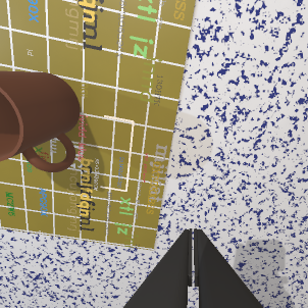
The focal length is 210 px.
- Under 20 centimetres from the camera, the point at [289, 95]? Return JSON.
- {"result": false}
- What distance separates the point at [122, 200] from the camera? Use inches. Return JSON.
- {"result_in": 13.2}
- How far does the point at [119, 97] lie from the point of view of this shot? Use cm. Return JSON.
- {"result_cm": 28.1}
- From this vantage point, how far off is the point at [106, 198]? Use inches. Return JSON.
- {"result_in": 13.3}
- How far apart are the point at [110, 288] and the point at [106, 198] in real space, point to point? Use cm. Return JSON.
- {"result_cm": 19.0}
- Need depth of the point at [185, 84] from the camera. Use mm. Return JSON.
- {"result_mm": 262}
